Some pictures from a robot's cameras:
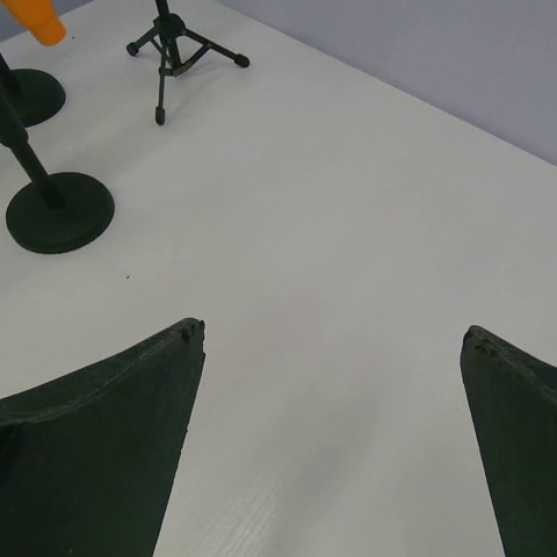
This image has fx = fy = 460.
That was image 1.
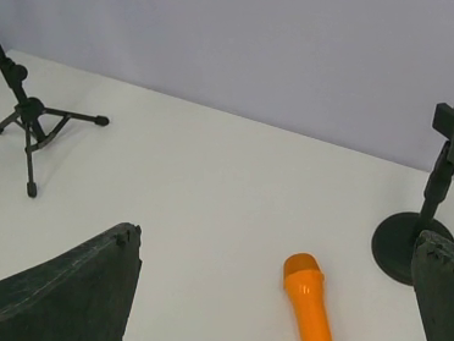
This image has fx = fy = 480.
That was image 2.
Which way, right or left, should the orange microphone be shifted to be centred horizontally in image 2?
left
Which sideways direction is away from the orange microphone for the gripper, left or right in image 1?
right
